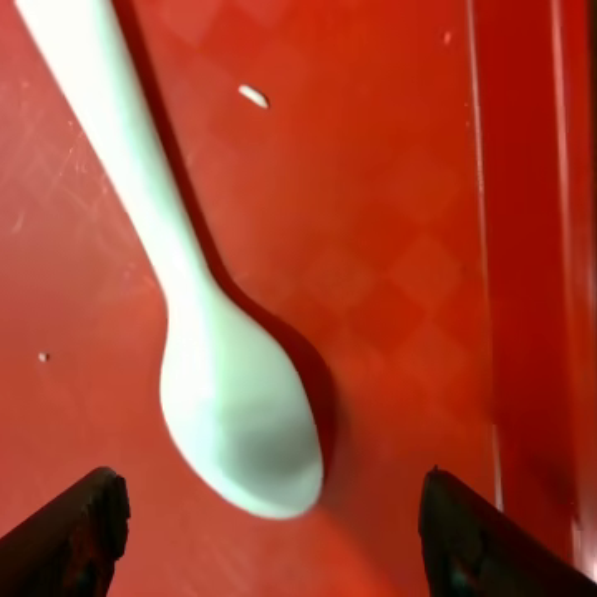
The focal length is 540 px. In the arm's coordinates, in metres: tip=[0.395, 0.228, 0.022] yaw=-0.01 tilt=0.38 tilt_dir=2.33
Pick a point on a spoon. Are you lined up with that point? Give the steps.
Spoon: at (201, 359)
Going straight down, the gripper lands at: (299, 439)
Offset right in the image ≈ -0.022 m
Offset up in the image ≈ 0.017 m
Image right, in the arm's axes = (cos(yaw), sin(yaw)) = (cos(-0.01), sin(-0.01)) = (1.000, -0.010)
Image up, in the arm's axes = (-sin(yaw), cos(yaw)) = (0.010, 1.000)
Move = offset right × image right + offset up × image up = -0.022 × (1.000, -0.010) + 0.017 × (0.010, 1.000) = (-0.022, 0.017) m
Target = tip + move = (0.395, 0.228) + (-0.022, 0.017) = (0.373, 0.245) m
Length of the move = √((-0.022)² + 0.017²) = 0.028 m
Lined up (within 0.02 m)? 0.028 ≥ 0.02, so no
